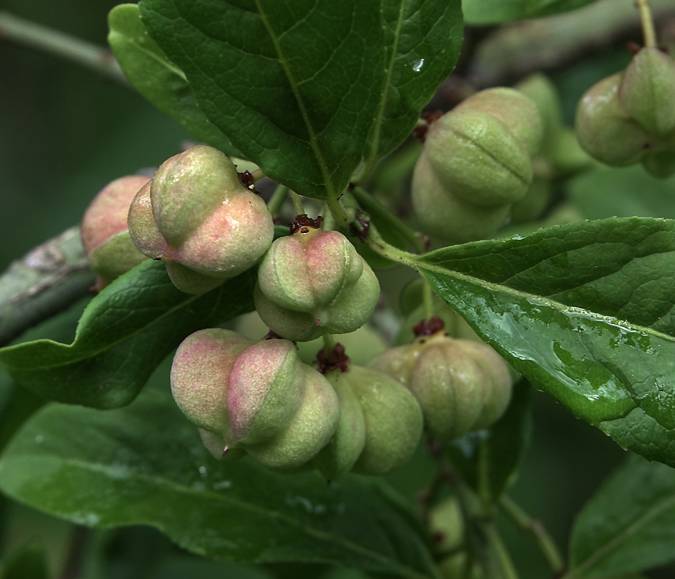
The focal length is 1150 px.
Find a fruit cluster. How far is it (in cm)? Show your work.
Pixel: (295, 310)
Edge pixels: (103, 192), (460, 435)
Apparent size = sqrt((460 - 103)^2 + (435 - 192)^2) = 432 px
Physical size ≈ 3.4 cm
Distance from the camera = focal length * physical size / apparent size = 1150 * 3.4 / 432 = 9.1 cm
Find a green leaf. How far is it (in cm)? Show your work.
Pixel: (159, 76)
Edge pixels: (109, 13), (233, 156)
Apparent size = sqrt((233 - 109)^2 + (156 - 13)^2) = 189 px
Physical size ≈ 1.8 cm
Distance from the camera = focal length * physical size / apparent size = 1150 * 1.8 / 189 = 11.0 cm
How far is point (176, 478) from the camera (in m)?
0.123
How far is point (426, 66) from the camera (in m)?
0.096
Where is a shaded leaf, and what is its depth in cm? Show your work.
Pixel: (496, 448)
Edge pixels: (472, 486), (531, 388)
Apparent size = sqrt((531 - 472)^2 + (486 - 388)^2) = 114 px
Physical size ≈ 1.3 cm
Distance from the camera = focal length * physical size / apparent size = 1150 * 1.3 / 114 = 13.1 cm
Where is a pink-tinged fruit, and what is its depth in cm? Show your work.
Pixel: (200, 219)
Edge pixels: (157, 170), (245, 269)
Apparent size = sqrt((245 - 157)^2 + (269 - 170)^2) = 132 px
Physical size ≈ 1.0 cm
Distance from the camera = focal length * physical size / apparent size = 1150 * 1.0 / 132 = 8.7 cm
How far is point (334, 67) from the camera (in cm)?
9.0
